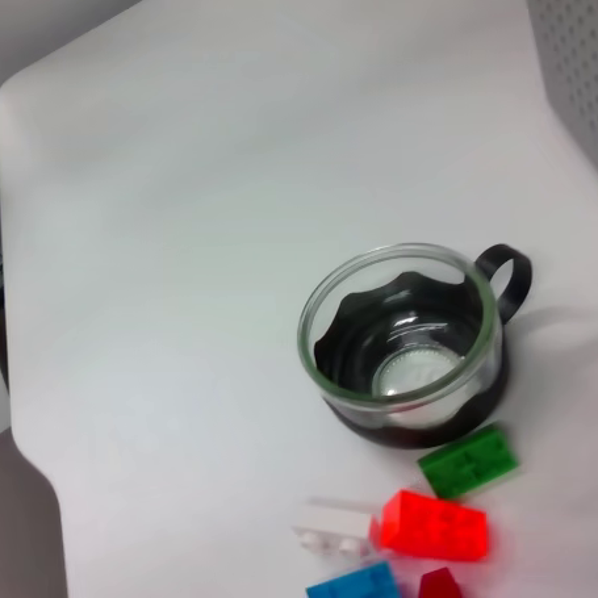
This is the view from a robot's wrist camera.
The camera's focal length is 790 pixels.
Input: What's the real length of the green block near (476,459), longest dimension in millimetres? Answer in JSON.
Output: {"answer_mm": 31}
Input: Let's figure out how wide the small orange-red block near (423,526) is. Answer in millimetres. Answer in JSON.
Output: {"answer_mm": 19}
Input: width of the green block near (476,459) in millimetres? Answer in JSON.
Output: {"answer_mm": 17}
